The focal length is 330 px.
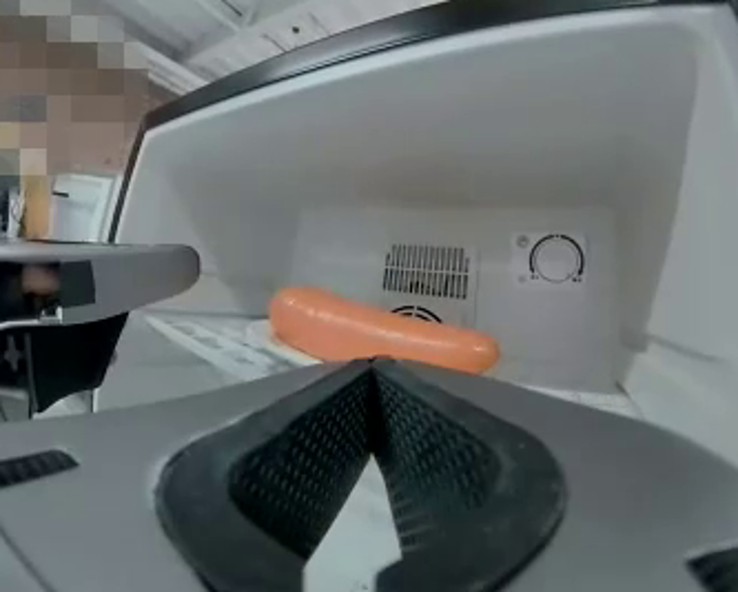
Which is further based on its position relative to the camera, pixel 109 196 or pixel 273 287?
pixel 109 196

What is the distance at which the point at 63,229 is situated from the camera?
4.613ft

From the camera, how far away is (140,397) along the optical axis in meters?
0.257

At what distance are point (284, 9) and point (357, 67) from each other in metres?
2.183

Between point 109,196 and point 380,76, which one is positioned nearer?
point 380,76

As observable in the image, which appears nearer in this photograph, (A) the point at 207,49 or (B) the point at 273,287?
(B) the point at 273,287

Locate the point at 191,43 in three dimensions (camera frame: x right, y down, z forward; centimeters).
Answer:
(-154.2, -202.3, 207.3)

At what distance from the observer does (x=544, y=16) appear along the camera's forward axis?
83mm

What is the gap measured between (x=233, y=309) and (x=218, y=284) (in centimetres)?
3.1

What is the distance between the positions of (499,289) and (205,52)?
284.7 cm

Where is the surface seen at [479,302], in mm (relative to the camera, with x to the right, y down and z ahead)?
(95, 8, 289)

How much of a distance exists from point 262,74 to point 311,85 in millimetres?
43

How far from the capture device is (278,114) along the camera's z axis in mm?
168

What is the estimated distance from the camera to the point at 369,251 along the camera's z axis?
34.1 cm

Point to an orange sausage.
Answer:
[384,331]

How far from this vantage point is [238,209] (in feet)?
1.032

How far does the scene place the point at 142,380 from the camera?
25.9 centimetres

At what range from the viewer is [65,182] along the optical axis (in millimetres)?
1374
